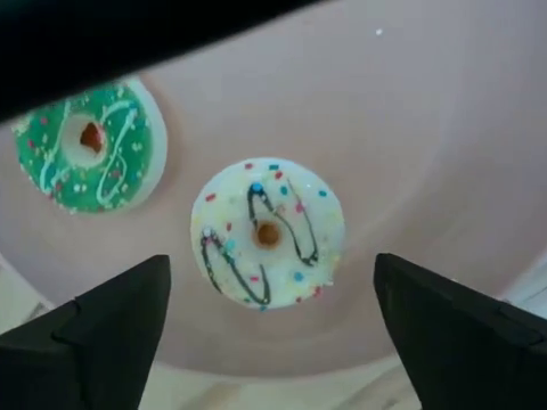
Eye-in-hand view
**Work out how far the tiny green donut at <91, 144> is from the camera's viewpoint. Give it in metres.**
0.114

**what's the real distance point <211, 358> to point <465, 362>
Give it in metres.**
0.085

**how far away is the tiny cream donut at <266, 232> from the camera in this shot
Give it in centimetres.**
11.2

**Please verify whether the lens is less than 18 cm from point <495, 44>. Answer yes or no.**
yes

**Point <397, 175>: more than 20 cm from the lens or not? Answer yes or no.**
no

